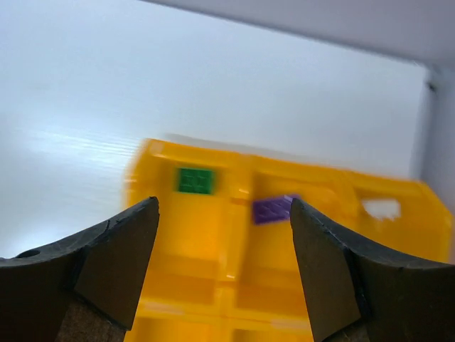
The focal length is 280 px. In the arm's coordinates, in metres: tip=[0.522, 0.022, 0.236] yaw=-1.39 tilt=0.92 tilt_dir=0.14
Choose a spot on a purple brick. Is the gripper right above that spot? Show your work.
Purple brick: at (274, 209)
Spot straight below the gripper: (220, 191)
Offset right in the picture ≈ 0.066 m
Offset up in the picture ≈ -0.021 m
Picture right, in the arm's axes = (cos(yaw), sin(yaw)) = (cos(-1.39), sin(-1.39)) = (0.180, -0.984)
Picture up, in the arm's axes = (-sin(yaw), cos(yaw)) = (0.984, 0.180)
Move = offset right × picture right + offset up × picture up = 0.066 × (0.180, -0.984) + (-0.021) × (0.984, 0.180) = (-0.009, -0.069) m
Goal = tip + move = (0.522, 0.022) + (-0.009, -0.069) = (0.513, -0.047) m
Distance to move = √((-0.009)² + (-0.069)²) = 0.070 m
Lined up (within 0.02 m)? 0.070 ≥ 0.02, so no
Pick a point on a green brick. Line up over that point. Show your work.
Green brick: at (195, 180)
Spot straight below the gripper: (220, 191)
Offset right in the picture ≈ -0.032 m
Offset up in the picture ≈ 0.014 m
Picture right, in the arm's axes = (cos(yaw), sin(yaw)) = (cos(-1.39), sin(-1.39)) = (0.180, -0.984)
Picture up, in the arm's axes = (-sin(yaw), cos(yaw)) = (0.984, 0.180)
Move = offset right × picture right + offset up × picture up = -0.032 × (0.180, -0.984) + 0.014 × (0.984, 0.180) = (0.008, 0.034) m
Goal = tip + move = (0.522, 0.022) + (0.008, 0.034) = (0.530, 0.056) m
Distance to move = √(0.008² + 0.034²) = 0.035 m
Lined up already (within 0.02 m)? 0.035 ≥ 0.02, so no
